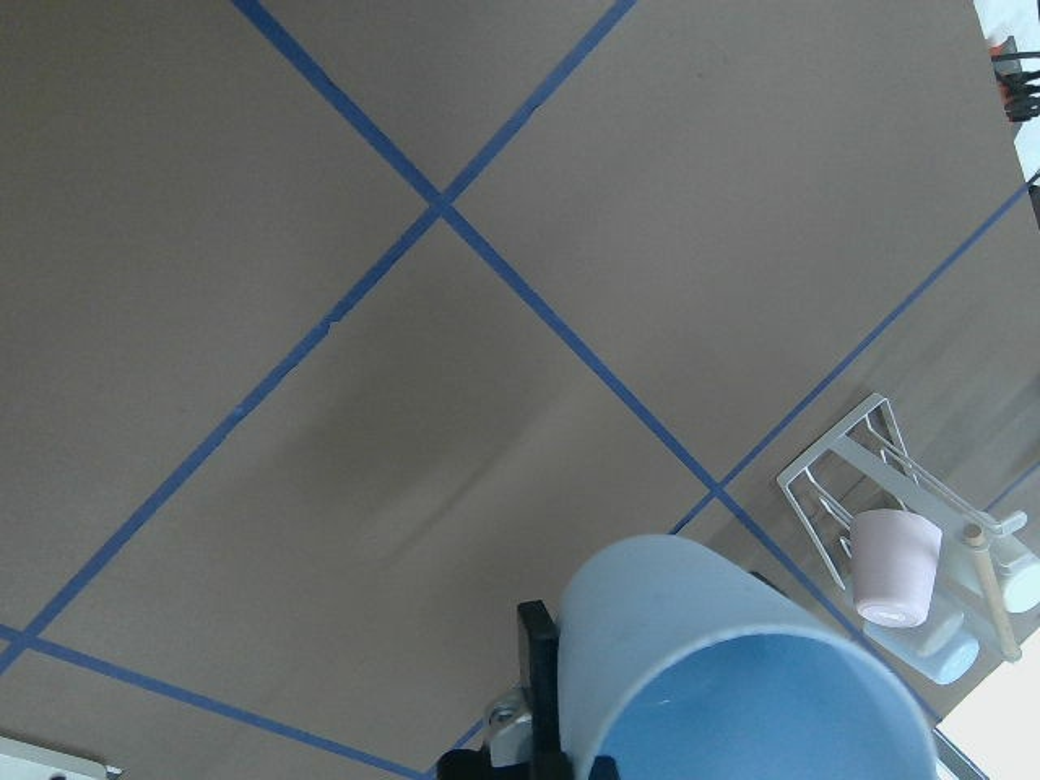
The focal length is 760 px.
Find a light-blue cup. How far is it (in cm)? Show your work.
Location: (662, 602)
Edge pixels: (559, 658), (871, 658)
Apparent size = 871 − 559 = 312 px
Real size ≈ 9.8 cm
Distance = focal length × real size ÷ apparent size = 760 × 9.8 ÷ 312 = 23.9 cm
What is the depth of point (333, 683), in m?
0.627
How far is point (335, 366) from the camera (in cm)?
49.9
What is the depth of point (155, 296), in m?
0.434
